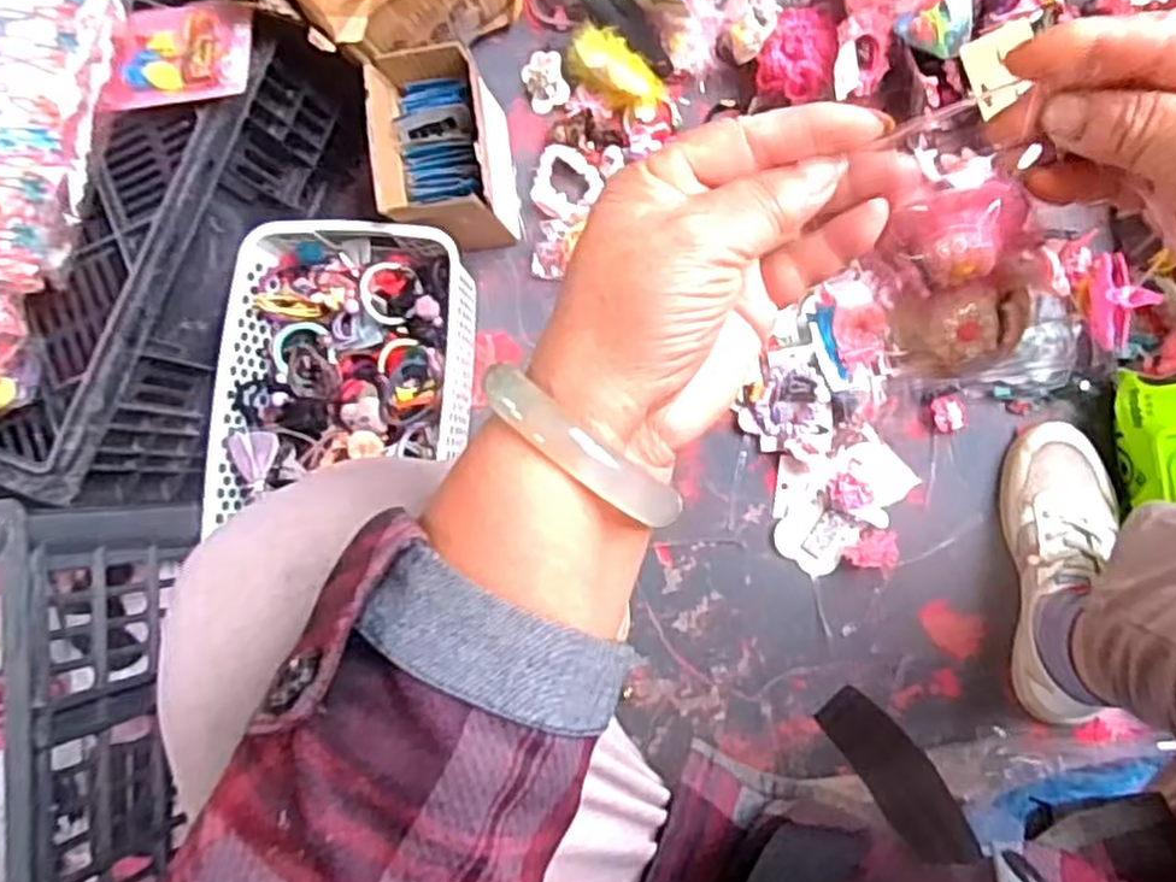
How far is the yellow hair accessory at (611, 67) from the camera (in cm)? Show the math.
Endpoints: (572, 34), (655, 116)
Real size ~ 11.0 cm
Size in pixels = sqrt((655 - 572)**2 + (116 - 34)**2) = 117 px
Focal length ~ 840 px
Depth = focal length * real size / size in pixels = 840 * 11.0 / 117 = 79.0 cm
